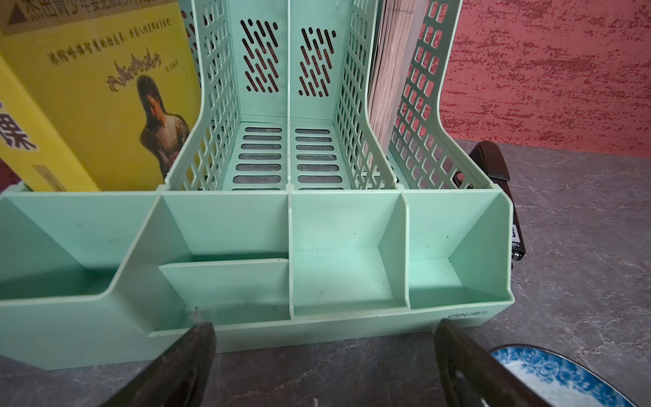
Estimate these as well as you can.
Estimate how much forward motion is left before the fingertips come level with the blue-white floral bowl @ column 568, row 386.
Answer: Roughly 0.009 m.
what correction lines the end effector up with the blue-white floral bowl? horizontal and vertical
Answer: Right by 0.139 m and down by 0.058 m.
